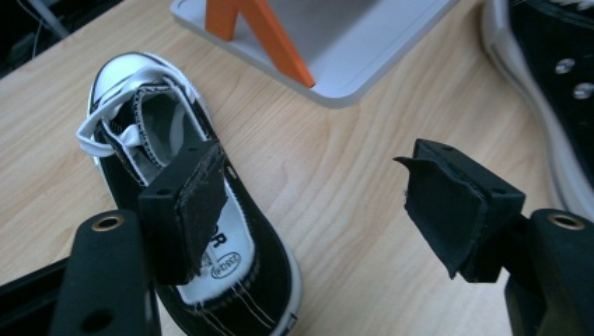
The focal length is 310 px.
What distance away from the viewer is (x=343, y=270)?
180 mm

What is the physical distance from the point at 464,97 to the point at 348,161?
10.5 cm

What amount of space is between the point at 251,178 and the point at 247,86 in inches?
3.75

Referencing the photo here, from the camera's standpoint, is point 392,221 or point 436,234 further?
point 392,221

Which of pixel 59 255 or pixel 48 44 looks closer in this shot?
pixel 59 255

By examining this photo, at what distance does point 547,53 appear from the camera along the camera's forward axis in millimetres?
186

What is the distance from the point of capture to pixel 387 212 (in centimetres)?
19.3

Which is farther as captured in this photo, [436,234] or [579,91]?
[579,91]

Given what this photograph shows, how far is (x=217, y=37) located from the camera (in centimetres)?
29.7

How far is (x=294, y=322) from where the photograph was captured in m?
0.16

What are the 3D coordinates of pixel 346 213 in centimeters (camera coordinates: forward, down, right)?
(19.7, 2.9, 3.2)

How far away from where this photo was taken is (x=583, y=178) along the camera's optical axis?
6.13 inches

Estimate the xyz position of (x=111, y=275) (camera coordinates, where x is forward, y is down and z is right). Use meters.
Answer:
(0.056, 0.020, -0.034)

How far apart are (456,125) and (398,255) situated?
107 millimetres

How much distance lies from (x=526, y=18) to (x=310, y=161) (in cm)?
17.8

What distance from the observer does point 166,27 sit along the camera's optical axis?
335 millimetres

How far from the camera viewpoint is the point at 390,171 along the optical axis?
0.680ft
